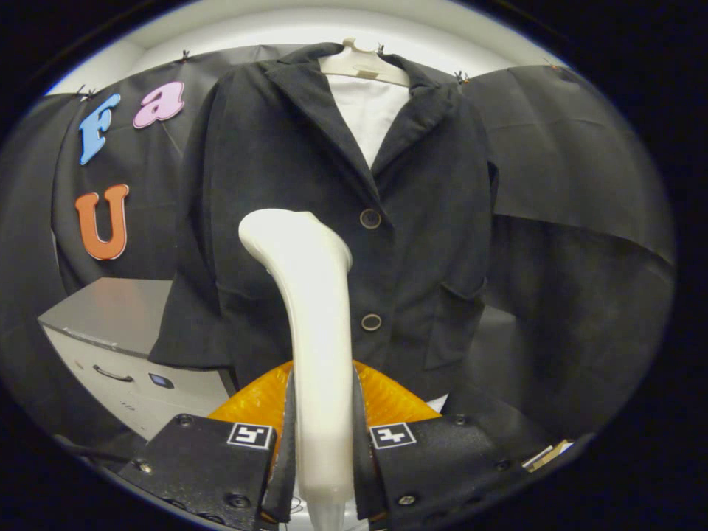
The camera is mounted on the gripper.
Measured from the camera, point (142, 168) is 16.4 in away.
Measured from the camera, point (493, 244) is 33.4 in away.
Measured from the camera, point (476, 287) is 11.7 in away.
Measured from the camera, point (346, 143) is 8.0 in away.
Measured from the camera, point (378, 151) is 9.1 in away.
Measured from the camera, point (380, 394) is 3.9 in away.
